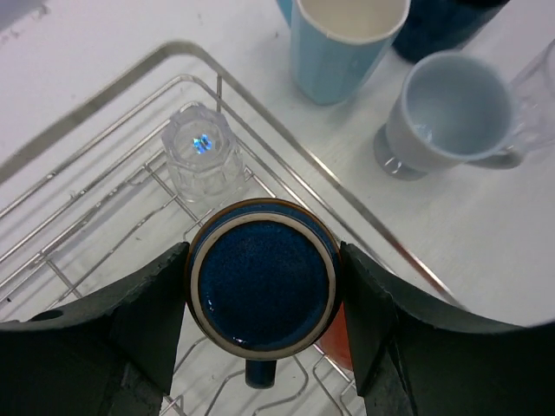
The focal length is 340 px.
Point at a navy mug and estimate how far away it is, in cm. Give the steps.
Location: (263, 269)
Edge pixels: (207, 335), (321, 221)
Size in the image = sqrt((321 - 207)^2 + (335 - 221)^2) = 161 px
Real size ≈ 6.0 cm
Depth = focal length * real size / size in the image = 340 * 6.0 / 161 = 12.7 cm
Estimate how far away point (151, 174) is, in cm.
31.6
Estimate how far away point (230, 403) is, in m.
0.282
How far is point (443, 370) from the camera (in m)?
0.062
